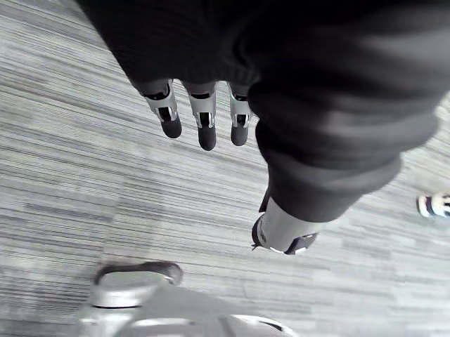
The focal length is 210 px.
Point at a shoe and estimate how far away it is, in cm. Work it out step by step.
Position in the image: (436, 205)
Endpoints: (432, 194), (432, 217)
Size in the image = 217 − 194 = 23 px
Physical size ≈ 9.2 cm
Depth = focal length × physical size ÷ size in the image = 210 × 9.2 ÷ 23 = 84.0 cm
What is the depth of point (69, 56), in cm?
46.2
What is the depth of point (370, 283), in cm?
68.7
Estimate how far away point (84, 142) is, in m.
0.447
